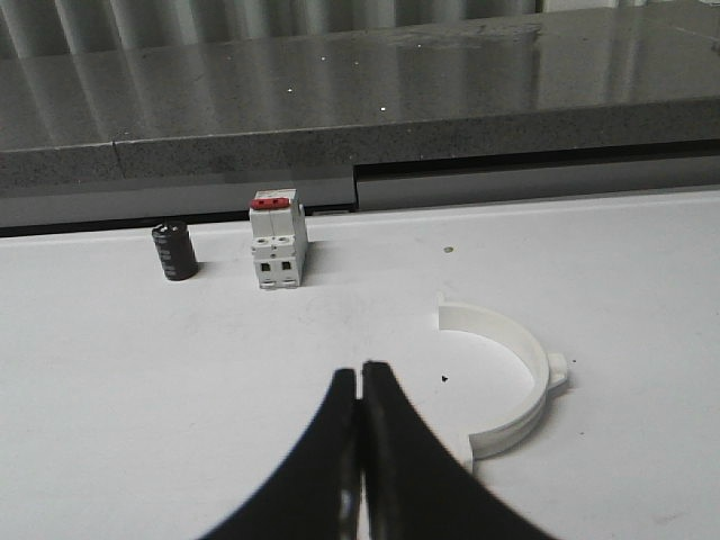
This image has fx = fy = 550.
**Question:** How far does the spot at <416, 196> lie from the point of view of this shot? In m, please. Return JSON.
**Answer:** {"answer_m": 0.582}

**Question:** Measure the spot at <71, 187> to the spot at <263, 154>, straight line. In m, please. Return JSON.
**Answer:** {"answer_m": 0.217}

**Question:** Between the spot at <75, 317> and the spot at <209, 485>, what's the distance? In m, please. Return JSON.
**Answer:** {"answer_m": 0.230}

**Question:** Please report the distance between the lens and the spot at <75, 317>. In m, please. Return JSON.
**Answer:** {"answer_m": 0.462}

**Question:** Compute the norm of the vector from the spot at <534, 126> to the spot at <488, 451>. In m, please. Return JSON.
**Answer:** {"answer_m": 0.326}

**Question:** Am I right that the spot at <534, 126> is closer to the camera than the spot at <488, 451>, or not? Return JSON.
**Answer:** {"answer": false}

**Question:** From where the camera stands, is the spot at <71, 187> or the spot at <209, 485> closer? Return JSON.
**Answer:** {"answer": "spot at <209, 485>"}

